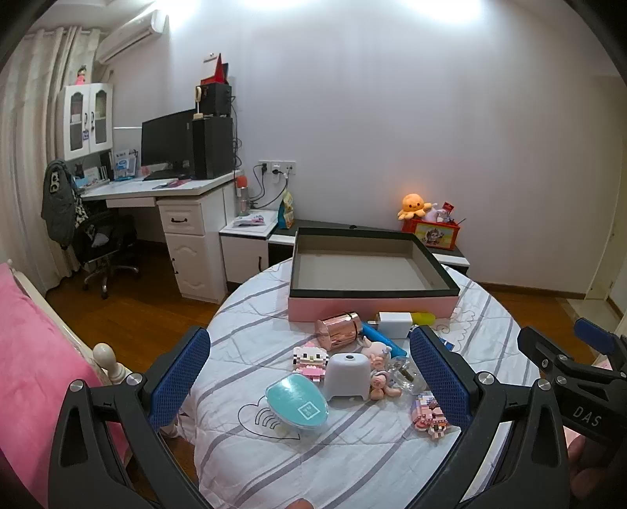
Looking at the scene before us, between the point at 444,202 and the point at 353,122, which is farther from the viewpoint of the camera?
the point at 444,202

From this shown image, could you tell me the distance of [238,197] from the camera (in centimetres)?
147.3

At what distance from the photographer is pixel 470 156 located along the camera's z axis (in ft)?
3.952

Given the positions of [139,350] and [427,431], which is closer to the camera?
[427,431]

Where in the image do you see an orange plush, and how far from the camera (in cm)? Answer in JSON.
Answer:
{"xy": [415, 206], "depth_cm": 127.3}

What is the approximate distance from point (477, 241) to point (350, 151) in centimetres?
111.2

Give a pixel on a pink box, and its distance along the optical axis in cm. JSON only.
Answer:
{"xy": [372, 307], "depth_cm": 34.6}

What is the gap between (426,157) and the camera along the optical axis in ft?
4.206

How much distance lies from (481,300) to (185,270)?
56.31 inches

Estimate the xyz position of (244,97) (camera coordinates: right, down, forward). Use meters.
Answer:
(-0.411, -1.039, 1.284)

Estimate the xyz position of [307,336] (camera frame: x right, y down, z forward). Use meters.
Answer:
(0.000, 0.113, 0.330)

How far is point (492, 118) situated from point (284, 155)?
4.763 ft

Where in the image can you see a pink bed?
(28, 352)

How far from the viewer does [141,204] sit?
1144mm

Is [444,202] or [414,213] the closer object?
[414,213]

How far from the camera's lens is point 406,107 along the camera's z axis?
1160 mm

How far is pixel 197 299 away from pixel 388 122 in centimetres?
162.1

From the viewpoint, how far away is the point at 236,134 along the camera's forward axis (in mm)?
1411

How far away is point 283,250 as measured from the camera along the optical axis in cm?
134.6

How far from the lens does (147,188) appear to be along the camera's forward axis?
116.2 cm
